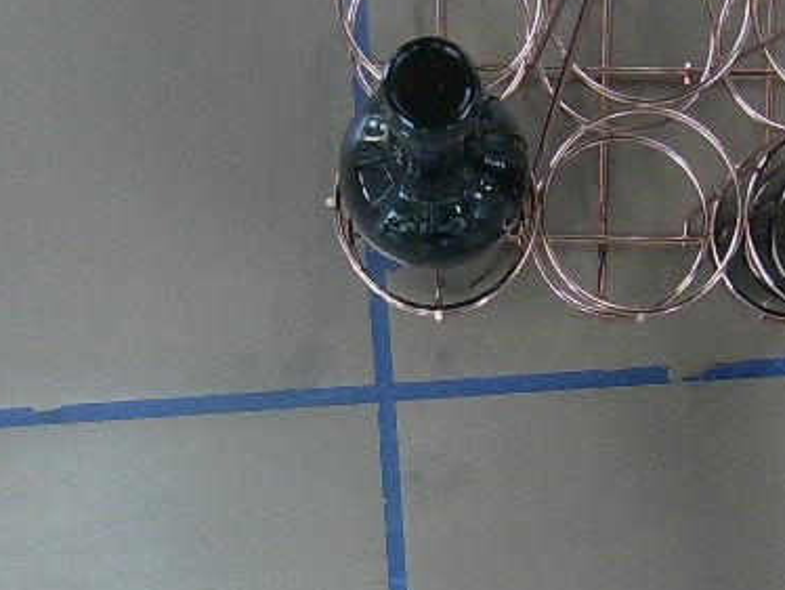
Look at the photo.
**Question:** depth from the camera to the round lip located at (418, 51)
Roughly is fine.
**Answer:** It's roughly 10 in from the lens.

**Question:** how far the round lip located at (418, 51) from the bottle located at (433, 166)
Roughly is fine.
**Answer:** 2 in

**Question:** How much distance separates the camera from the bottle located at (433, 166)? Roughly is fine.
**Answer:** That's 12 in.

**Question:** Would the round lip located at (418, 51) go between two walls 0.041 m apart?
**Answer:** yes

